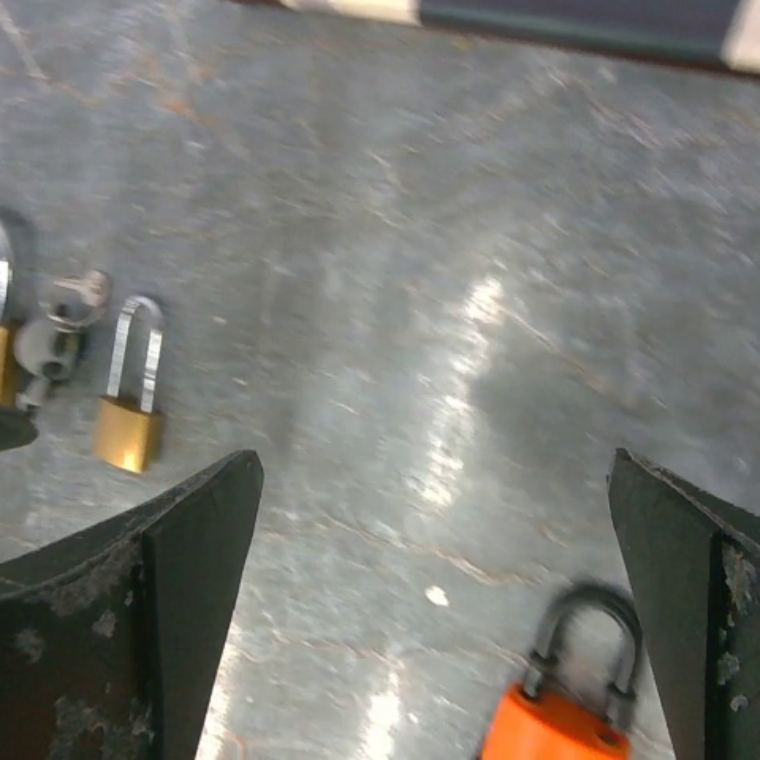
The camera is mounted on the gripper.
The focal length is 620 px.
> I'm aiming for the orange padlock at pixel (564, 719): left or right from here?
right
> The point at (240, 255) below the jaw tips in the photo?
no
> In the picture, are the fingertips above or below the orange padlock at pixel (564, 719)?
above
